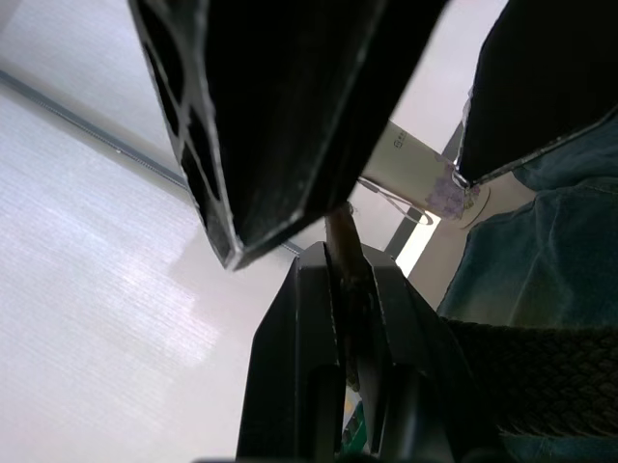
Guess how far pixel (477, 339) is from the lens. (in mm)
~77 millimetres

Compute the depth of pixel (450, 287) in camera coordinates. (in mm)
~424 millimetres

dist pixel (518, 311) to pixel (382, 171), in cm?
~24.9 centimetres

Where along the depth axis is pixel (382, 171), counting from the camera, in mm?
~484 millimetres

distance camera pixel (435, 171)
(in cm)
~47.4 centimetres

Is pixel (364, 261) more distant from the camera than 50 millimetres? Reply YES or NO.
YES

